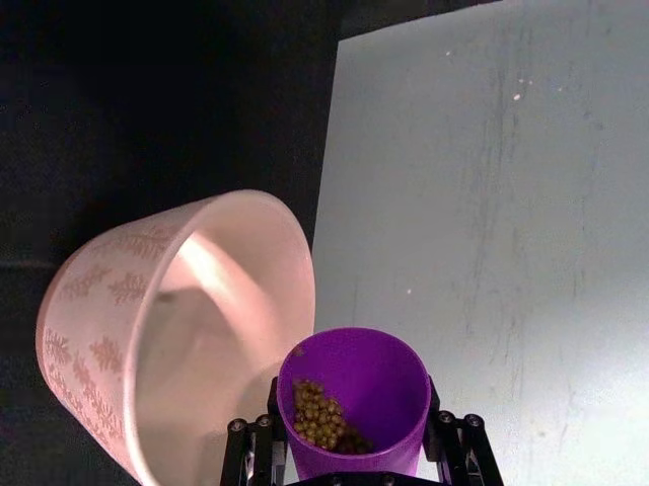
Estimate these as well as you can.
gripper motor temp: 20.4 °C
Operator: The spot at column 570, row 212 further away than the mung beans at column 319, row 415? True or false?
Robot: True.
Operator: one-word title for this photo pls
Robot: Pouring
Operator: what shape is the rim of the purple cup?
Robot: round, like a circle
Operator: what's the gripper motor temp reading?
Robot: 20.4 °C
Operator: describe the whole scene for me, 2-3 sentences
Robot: A black gripper holds a purple cup with some small round greenish-brown beads or beans in it. Next to it is a pale pink container with a leafy pattern, its open mouth facing the cup. A light grey surface fills the right side and the left background is black.
